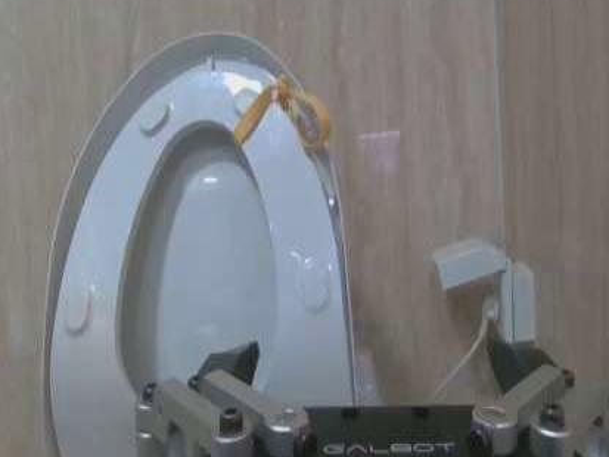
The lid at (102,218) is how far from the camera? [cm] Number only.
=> 63.7
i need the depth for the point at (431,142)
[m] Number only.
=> 0.898
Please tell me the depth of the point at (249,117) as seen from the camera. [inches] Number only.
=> 24.5
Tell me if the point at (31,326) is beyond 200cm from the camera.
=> No
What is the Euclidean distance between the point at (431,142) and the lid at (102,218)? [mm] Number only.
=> 575
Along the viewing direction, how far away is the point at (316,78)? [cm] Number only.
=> 91.4
